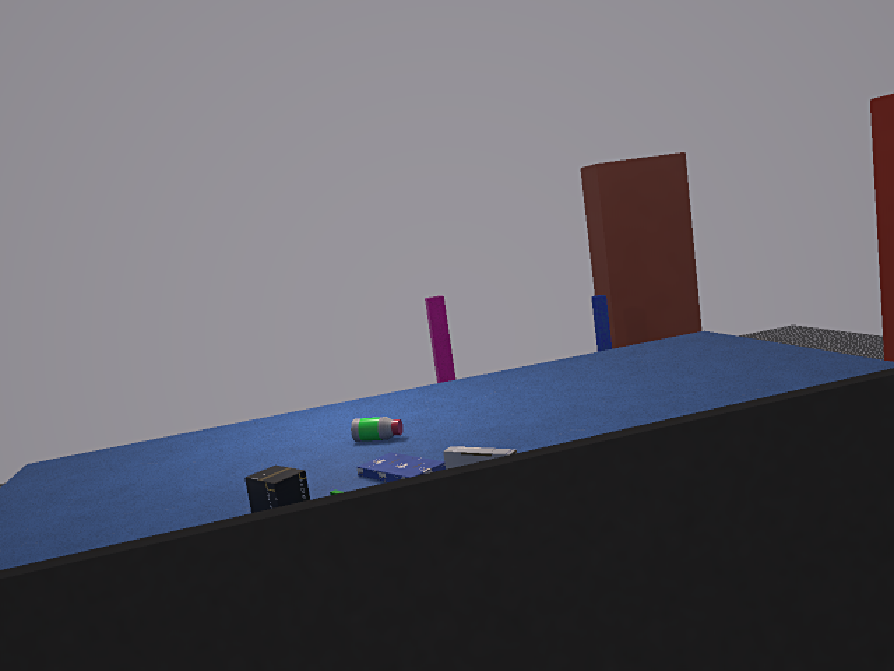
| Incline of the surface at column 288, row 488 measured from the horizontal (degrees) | 90 |
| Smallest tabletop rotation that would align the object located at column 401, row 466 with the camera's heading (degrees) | 45 |
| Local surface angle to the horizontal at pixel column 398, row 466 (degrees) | 0 |
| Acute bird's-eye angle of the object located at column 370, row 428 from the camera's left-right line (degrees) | 15 |
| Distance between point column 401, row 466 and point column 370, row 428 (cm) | 22.4 |
